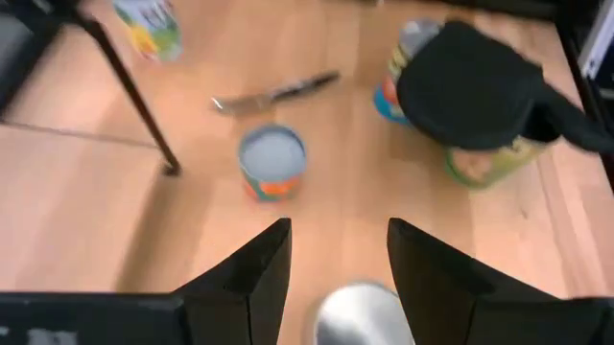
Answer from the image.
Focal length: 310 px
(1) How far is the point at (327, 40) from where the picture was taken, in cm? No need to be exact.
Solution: 44
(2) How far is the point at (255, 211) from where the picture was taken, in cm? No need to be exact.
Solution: 32
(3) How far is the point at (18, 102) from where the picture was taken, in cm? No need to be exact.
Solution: 34
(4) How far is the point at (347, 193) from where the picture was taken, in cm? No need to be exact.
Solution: 34
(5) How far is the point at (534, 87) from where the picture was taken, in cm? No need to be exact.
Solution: 28
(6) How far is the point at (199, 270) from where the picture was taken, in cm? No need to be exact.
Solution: 29
